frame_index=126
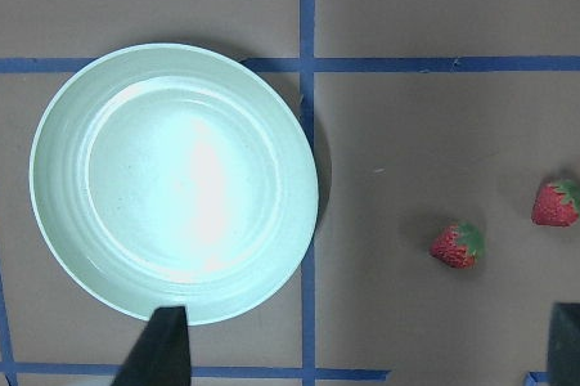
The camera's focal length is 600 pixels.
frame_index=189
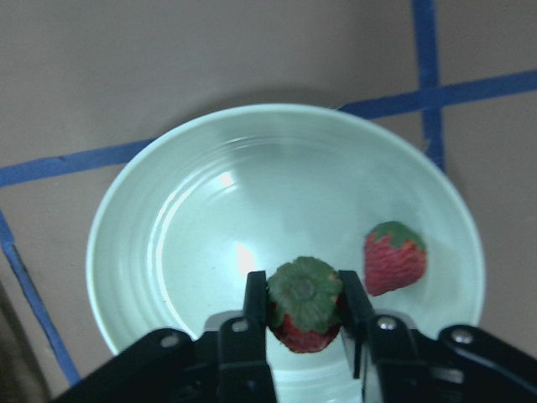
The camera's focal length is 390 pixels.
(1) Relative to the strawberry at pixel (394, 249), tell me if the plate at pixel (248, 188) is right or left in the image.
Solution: left
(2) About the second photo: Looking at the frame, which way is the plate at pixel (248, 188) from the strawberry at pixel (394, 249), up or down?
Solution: up
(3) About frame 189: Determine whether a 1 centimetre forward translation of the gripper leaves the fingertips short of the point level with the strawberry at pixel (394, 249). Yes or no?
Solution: yes
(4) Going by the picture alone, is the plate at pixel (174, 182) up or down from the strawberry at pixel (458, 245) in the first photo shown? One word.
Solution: up
